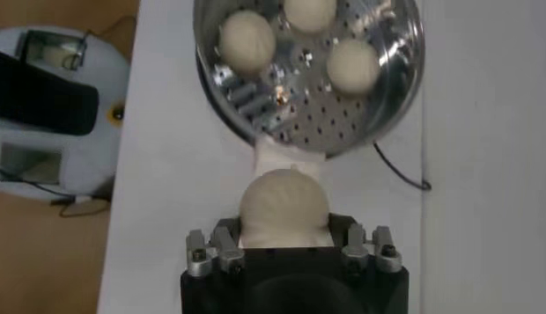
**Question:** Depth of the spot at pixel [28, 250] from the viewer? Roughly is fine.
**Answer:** The camera is 108 centimetres from the spot at pixel [28, 250].

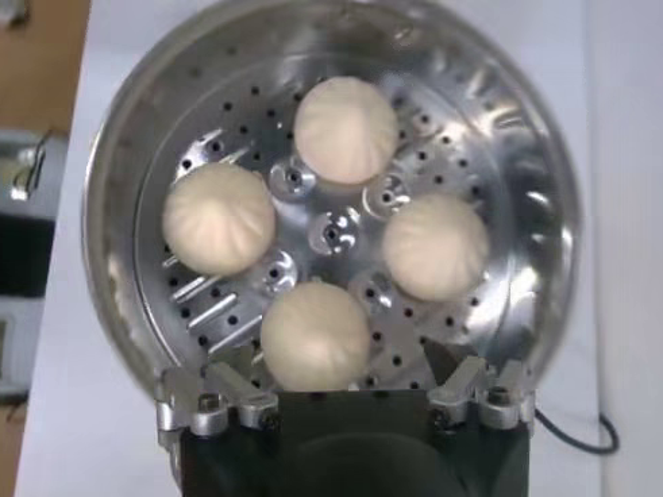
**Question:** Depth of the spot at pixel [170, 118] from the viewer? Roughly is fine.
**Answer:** The camera is 32 centimetres from the spot at pixel [170, 118].

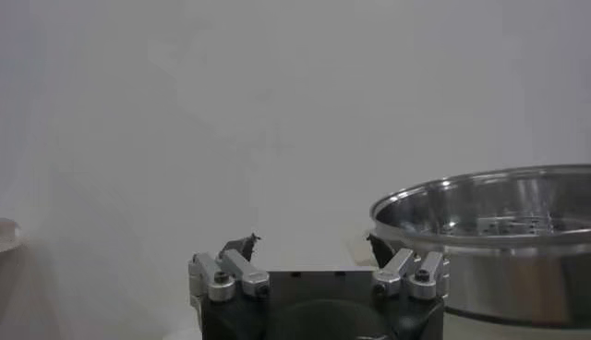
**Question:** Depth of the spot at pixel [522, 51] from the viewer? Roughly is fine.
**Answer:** The camera is 66 centimetres from the spot at pixel [522, 51].

